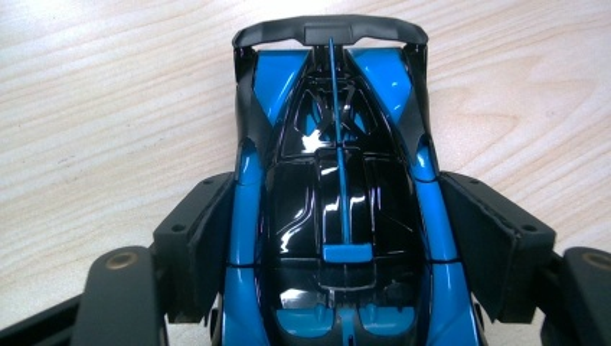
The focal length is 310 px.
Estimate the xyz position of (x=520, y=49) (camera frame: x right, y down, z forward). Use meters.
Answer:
(0.101, -0.057, 0.144)

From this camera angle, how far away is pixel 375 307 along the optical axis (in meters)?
0.08

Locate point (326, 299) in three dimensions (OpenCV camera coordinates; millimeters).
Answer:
(6, 32, 78)

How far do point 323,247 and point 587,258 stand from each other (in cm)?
5.3

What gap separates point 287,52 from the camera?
0.10m

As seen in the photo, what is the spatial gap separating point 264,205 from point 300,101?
33 millimetres

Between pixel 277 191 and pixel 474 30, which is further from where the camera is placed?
pixel 474 30

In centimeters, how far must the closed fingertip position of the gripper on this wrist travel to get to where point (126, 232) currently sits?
8.0

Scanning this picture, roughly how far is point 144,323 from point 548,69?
17.7 centimetres

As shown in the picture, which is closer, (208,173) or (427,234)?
(427,234)

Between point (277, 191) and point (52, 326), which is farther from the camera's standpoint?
point (277, 191)

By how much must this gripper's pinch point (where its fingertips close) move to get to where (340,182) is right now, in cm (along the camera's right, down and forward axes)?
(-0.1, -0.4, -2.7)

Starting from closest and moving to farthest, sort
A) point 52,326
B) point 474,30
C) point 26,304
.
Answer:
point 52,326
point 26,304
point 474,30

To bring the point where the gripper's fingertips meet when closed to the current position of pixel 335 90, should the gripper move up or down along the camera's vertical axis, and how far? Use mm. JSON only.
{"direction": "up", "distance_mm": 32}

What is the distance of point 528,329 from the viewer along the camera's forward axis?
0.287 ft

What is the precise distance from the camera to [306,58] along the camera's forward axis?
3.83 inches

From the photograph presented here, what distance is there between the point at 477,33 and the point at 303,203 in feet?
0.42

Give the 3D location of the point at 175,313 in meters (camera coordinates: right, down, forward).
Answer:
(-0.028, 0.030, 0.067)

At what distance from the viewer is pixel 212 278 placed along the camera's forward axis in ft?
0.24

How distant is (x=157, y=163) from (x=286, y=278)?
80mm

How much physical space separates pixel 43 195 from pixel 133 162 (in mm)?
37

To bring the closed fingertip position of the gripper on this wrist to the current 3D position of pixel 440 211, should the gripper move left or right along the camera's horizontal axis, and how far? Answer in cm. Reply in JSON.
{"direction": "right", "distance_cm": 2.6}

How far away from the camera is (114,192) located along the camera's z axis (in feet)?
0.41

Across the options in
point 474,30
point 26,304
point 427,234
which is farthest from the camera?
point 474,30

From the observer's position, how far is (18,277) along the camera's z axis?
11.2 centimetres

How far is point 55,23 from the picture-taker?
0.16 meters

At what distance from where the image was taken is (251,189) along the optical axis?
0.09 metres
